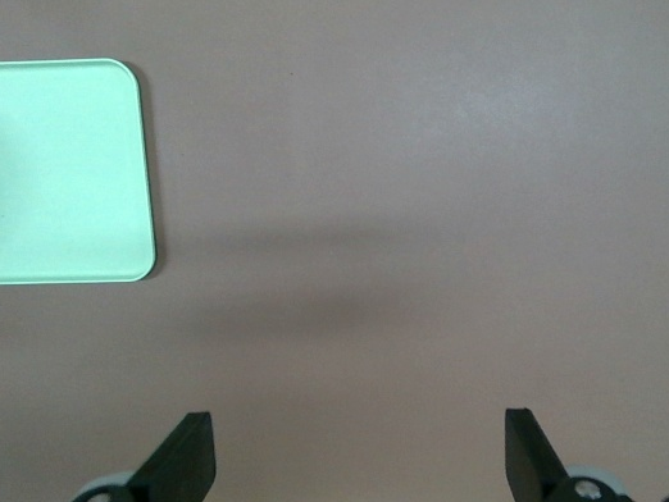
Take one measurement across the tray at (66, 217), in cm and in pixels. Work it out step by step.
Physical size ≈ 26.8 cm
Edges: (63, 61), (67, 282)
Size in the image = √((67 − 63)² + (282 − 61)²) = 221 px
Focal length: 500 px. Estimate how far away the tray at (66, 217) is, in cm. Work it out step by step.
Depth = focal length × physical size / size in the image = 500 × 26.8 / 221 = 60.6 cm
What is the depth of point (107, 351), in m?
0.634
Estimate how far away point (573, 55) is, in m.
0.558
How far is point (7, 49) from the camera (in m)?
0.580
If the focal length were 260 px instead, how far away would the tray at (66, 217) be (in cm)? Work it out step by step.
Depth = focal length × physical size / size in the image = 260 × 26.8 / 221 = 31.5 cm
